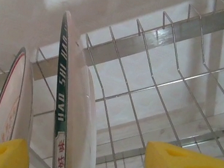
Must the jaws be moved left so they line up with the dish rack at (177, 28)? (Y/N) N.
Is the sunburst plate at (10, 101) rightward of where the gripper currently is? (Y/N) N.
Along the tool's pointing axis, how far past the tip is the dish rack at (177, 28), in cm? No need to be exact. 20 centimeters forward.
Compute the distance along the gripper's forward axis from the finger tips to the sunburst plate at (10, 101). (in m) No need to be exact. About 0.13 meters along the axis.
